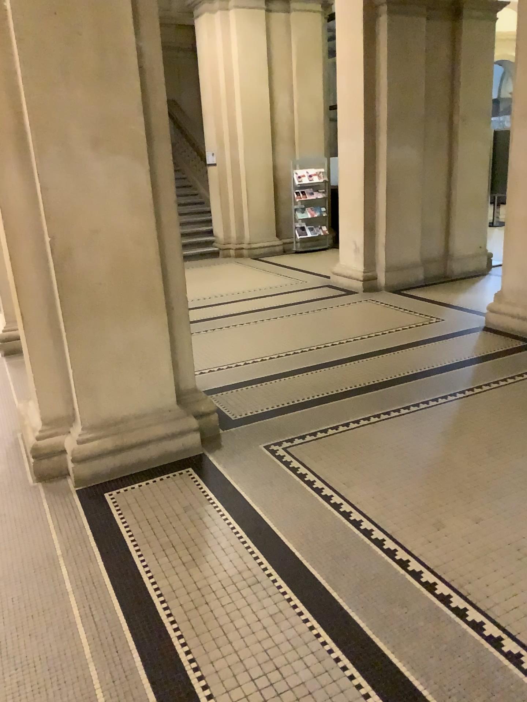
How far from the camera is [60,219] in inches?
111

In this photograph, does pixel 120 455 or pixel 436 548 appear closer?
pixel 436 548

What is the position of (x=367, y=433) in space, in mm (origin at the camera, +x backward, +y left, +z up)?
(-3480, -630, -538)

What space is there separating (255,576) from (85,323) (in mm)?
1515

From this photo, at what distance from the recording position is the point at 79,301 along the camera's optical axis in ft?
9.70

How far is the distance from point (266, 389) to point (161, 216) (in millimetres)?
1639

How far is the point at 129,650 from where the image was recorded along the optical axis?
6.57ft

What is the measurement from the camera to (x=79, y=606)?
2227mm

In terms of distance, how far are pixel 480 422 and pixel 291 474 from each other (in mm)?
1259

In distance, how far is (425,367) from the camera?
4449 mm

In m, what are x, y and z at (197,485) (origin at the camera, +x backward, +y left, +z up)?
(-3.04, 0.34, -0.74)

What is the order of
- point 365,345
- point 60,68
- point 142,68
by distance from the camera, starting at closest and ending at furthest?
1. point 60,68
2. point 142,68
3. point 365,345

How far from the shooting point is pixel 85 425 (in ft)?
10.5

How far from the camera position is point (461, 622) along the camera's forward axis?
203 centimetres

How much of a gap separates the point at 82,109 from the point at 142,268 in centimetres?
81

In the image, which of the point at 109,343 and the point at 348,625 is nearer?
the point at 348,625

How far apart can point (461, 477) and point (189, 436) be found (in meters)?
1.47

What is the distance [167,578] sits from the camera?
233cm

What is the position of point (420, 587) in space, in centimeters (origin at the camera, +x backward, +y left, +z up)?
(-220, -60, -92)

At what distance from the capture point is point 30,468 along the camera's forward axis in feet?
10.6

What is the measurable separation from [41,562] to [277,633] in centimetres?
111

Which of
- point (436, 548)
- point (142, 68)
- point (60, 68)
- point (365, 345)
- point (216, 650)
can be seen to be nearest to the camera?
point (216, 650)
